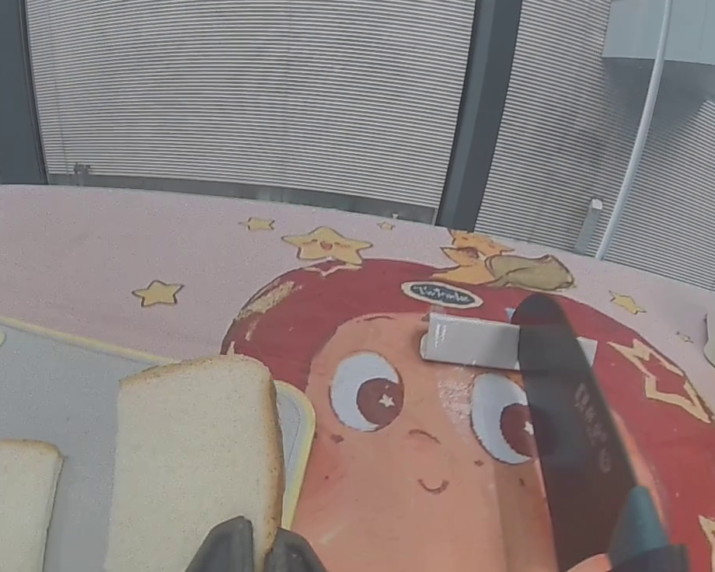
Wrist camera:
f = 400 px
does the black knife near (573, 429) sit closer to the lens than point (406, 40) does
yes

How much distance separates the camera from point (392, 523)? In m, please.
0.152 m

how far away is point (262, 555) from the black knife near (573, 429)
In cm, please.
14.3 cm

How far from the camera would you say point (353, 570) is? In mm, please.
131 mm

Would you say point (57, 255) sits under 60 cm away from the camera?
yes

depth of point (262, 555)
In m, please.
0.074 m

